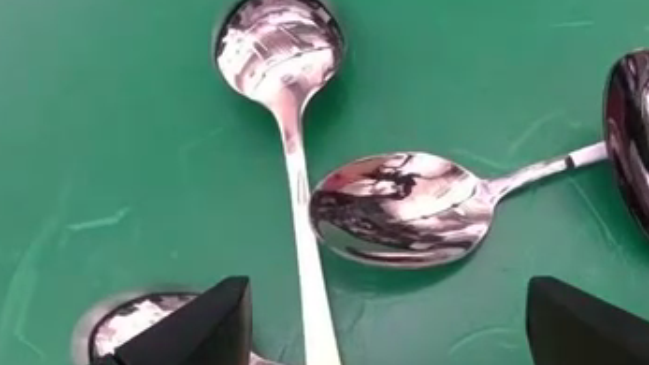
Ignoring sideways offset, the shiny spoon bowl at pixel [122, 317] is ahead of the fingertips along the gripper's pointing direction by 4.4 cm.
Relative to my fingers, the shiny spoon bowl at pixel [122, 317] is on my left.
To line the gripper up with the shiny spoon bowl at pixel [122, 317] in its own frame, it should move 6.7 cm to the left and 3.0 cm down.
